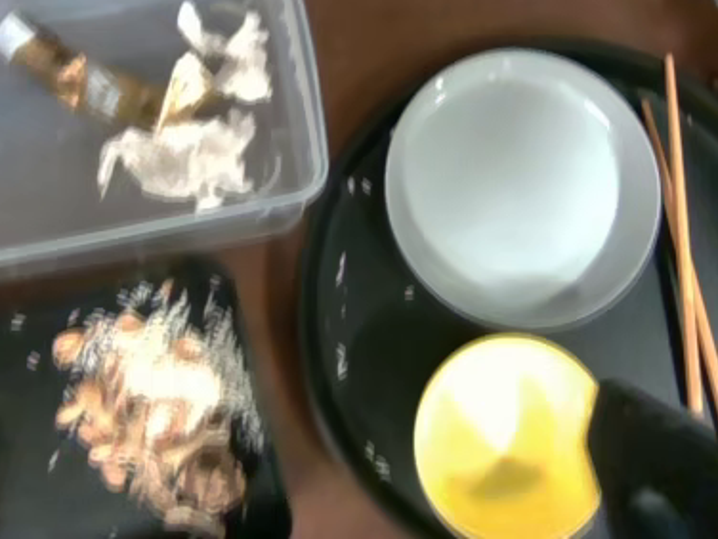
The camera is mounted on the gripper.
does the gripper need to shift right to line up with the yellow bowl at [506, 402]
Yes
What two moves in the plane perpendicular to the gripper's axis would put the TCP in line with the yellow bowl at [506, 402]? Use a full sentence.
The alignment correction needed for the yellow bowl at [506, 402] in the end effector's frame is 13.4 cm right and 22.8 cm down.
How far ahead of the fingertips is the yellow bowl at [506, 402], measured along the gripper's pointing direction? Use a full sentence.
To be level with the yellow bowl at [506, 402], the gripper must still advance 23.6 cm.
